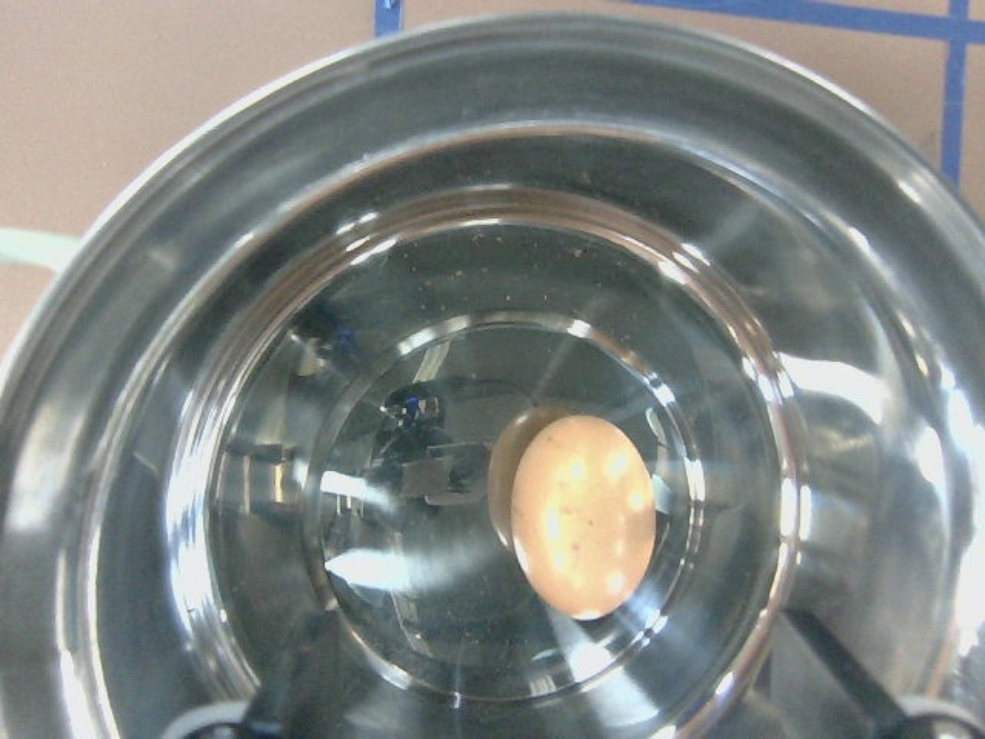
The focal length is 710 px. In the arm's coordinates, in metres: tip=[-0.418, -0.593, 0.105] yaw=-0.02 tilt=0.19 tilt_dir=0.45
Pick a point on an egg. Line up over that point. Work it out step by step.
Egg: at (582, 514)
Spot straight below the gripper: (493, 538)
Gap right in the image ≈ 0.020 m
Gap up in the image ≈ 0.015 m
Image right, in the arm's axes = (cos(yaw), sin(yaw)) = (cos(-0.02), sin(-0.02)) = (1.000, -0.020)
Image up, in the arm's axes = (-sin(yaw), cos(yaw)) = (0.020, 1.000)
Move = gap right × image right + gap up × image up = 0.020 × (1.000, -0.020) + 0.015 × (0.020, 1.000) = (0.020, 0.015) m
Goal = tip + move = (-0.418, -0.593) + (0.020, 0.015) = (-0.398, -0.578) m
Length of the move = √(0.020² + 0.015²) = 0.025 m
Lined up to begin with (within 0.02 m)? 0.025 ≥ 0.02, so no
